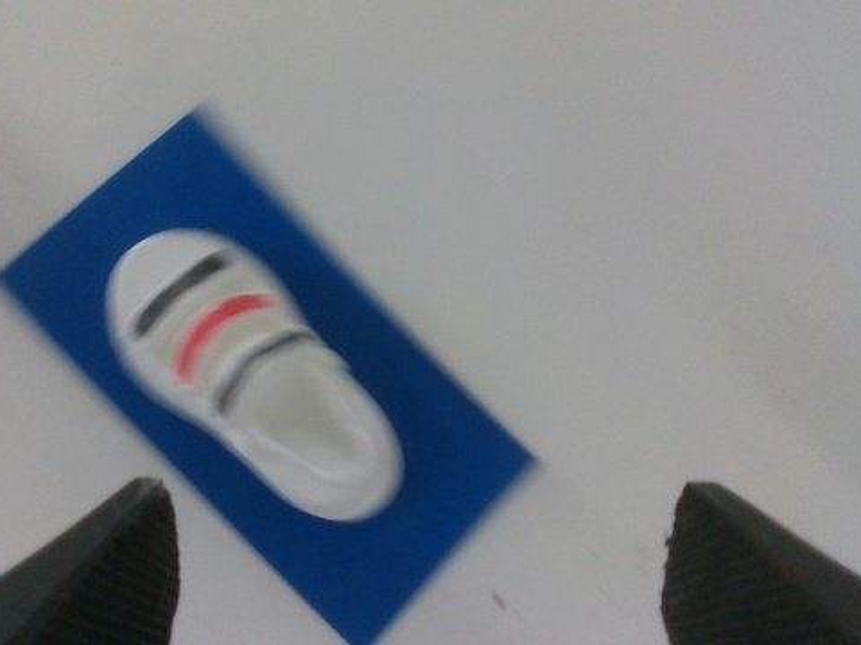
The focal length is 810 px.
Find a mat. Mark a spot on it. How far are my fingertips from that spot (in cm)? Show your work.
Where the fingertips would meet: pixel (418, 545), depth ≈ 11.9 cm
Mat: pixel (417, 430), depth ≈ 30.4 cm
Ahead = object depth - fingertip depth = 30.4 - 11.9 = 18.5 cm
Right of the fingertips ≈ 1.1 cm
Down from the fingertips ≈ 0.7 cm
Straight-line distance = sqrt(ahead^2 + right^2 + down^2) = sqrt(18.5^2 + 1.1^2 + 0.7^2) = 18.5 cm
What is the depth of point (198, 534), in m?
0.289
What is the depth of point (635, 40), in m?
0.341
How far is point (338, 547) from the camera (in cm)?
29.4
